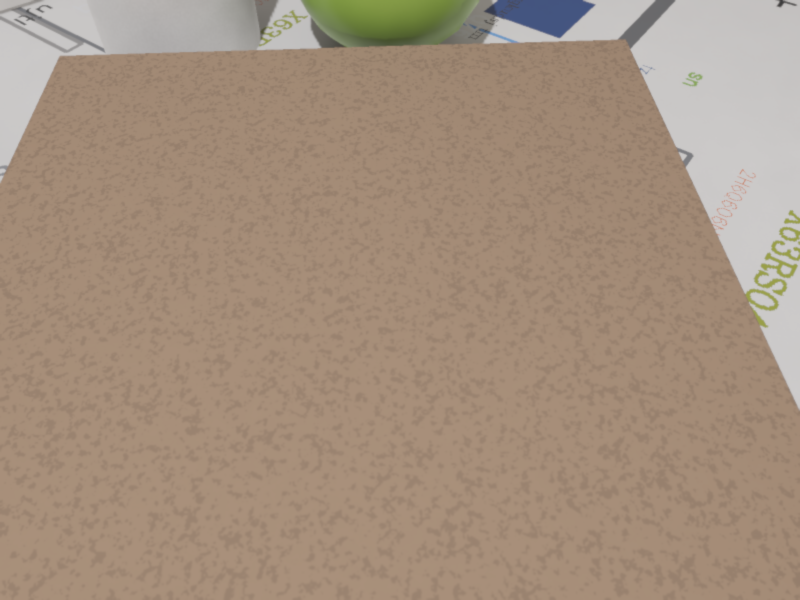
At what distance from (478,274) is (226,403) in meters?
0.075

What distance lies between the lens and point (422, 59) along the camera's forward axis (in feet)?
0.834

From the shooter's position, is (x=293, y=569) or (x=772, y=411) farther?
(x=772, y=411)

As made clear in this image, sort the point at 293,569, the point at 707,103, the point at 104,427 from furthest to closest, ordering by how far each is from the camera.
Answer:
the point at 707,103 > the point at 104,427 > the point at 293,569

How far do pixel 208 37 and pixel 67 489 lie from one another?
198 millimetres

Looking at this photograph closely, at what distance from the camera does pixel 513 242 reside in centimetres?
19.6

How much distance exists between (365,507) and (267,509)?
2.1 centimetres

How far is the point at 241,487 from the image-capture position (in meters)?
0.150

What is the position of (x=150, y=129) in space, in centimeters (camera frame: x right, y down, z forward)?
(-8.3, -5.7, 22.9)

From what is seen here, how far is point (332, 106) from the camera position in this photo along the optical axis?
23.6 centimetres

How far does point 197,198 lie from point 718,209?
0.178 m

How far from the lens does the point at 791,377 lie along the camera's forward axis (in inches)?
7.87

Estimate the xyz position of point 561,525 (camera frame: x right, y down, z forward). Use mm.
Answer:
(34, 47, 145)

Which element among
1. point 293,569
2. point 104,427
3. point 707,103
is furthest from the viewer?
point 707,103

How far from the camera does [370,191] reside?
0.209 metres

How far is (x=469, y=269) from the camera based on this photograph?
0.190 meters

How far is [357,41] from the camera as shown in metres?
0.278

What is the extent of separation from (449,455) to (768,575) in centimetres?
6.8

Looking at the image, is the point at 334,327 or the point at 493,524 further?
the point at 334,327

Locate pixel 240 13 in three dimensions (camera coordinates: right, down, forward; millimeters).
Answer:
(-67, -120, 287)

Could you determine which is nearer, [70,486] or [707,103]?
[70,486]

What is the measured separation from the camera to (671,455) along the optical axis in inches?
6.09

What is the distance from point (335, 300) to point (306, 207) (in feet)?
0.122
